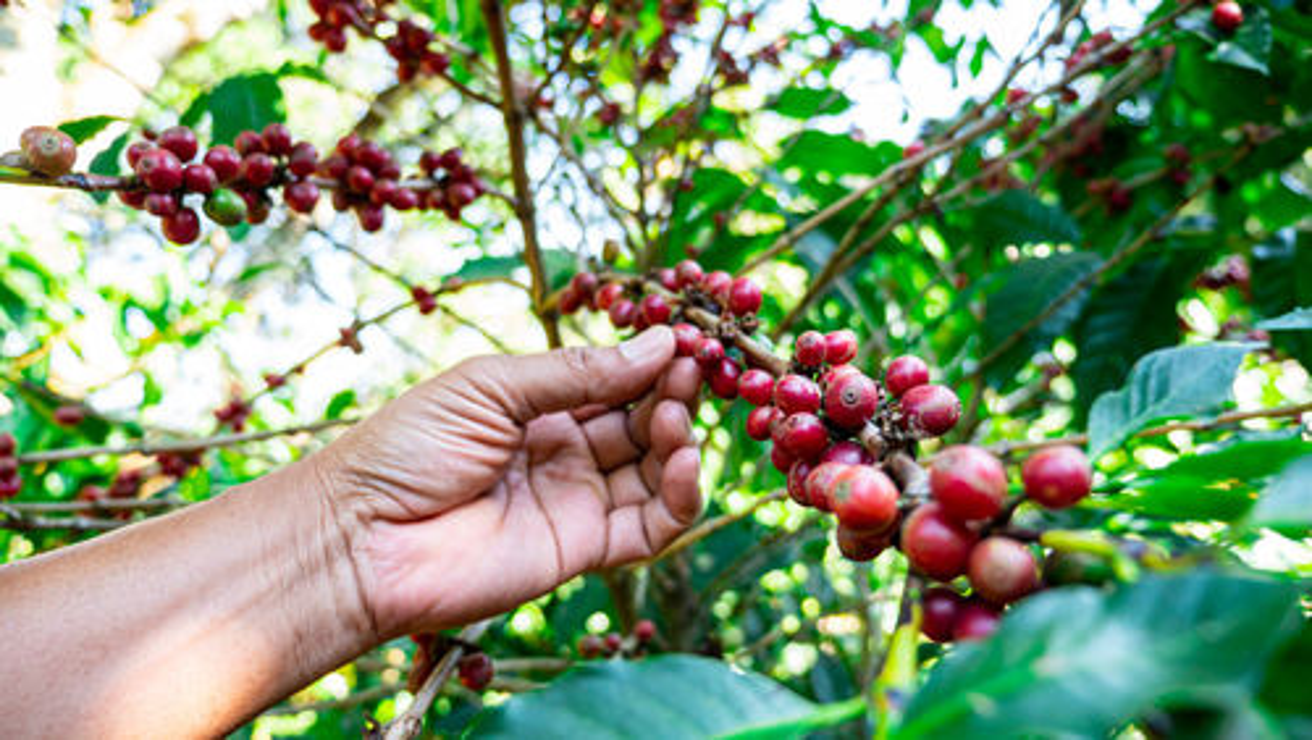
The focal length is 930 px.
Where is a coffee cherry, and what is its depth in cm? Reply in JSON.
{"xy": [938, 541], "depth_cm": 20.3}
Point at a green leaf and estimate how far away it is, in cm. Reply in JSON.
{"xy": [1166, 392], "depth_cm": 23.7}
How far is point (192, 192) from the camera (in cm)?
33.9
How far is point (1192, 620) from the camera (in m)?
0.16
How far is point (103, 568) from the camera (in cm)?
34.5
